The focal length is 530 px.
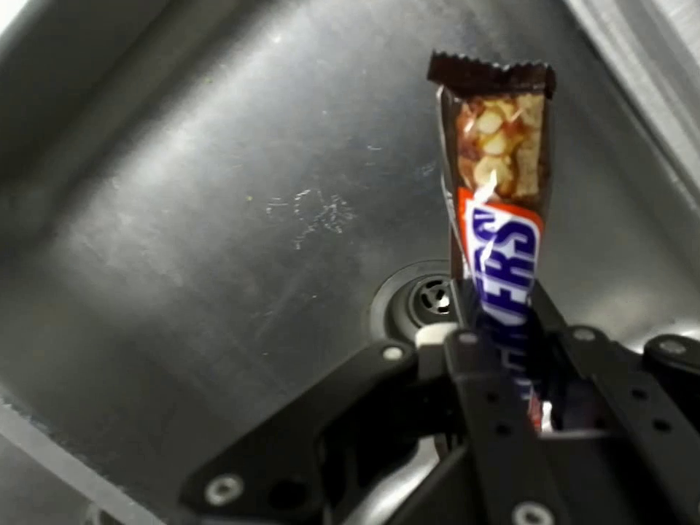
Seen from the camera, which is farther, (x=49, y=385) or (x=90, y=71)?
(x=49, y=385)

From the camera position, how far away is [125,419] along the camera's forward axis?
0.374 metres

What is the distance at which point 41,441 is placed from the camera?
13.09 inches

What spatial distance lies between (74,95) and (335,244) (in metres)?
0.186

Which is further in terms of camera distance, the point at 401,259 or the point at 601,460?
the point at 401,259

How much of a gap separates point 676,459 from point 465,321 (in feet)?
0.234

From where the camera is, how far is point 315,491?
0.277ft

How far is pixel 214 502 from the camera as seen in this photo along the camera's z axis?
8.3 cm

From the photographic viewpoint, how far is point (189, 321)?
433 mm

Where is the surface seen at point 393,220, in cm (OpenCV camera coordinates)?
(3.2, -3.0, 38.2)

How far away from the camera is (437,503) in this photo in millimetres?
79

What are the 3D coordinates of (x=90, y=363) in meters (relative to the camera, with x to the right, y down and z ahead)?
(-0.175, 0.068, 0.381)

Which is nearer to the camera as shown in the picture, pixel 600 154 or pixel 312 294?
pixel 600 154

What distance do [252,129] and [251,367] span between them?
0.194 m

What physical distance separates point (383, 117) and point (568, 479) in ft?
0.979

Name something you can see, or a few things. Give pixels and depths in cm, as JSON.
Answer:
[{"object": "sink floor", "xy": [256, 219], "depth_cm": 39.5}, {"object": "round drain", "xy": [408, 299], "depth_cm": 43.1}]

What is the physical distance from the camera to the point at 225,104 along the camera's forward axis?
1.184 ft

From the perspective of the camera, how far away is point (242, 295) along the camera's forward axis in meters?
0.422
